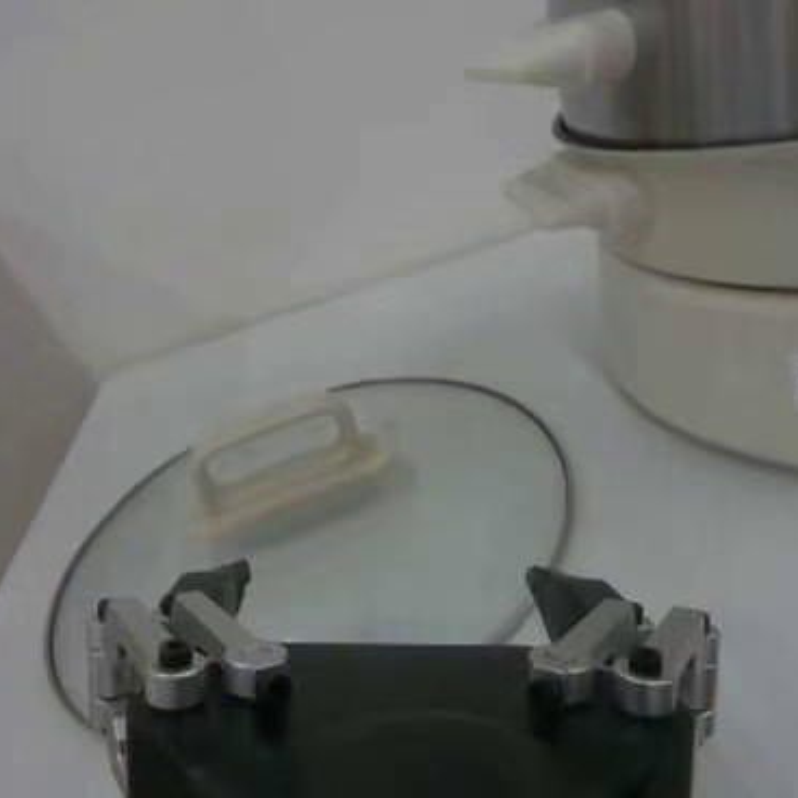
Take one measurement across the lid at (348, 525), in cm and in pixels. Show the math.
Physical size ≈ 27.9 cm
Edges: (65, 576), (569, 487)
Size in pixels = sqrt((569 - 65)^2 + (576 - 487)^2) = 512 px
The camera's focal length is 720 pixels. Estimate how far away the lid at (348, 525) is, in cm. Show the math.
Depth = focal length * physical size / size in pixels = 720 * 27.9 / 512 = 39.2 cm
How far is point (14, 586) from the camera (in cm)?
40.9
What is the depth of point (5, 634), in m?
0.372
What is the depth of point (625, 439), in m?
0.367
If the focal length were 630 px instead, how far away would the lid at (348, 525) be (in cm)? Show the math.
Depth = focal length * physical size / size in pixels = 630 * 27.9 / 512 = 34.3 cm
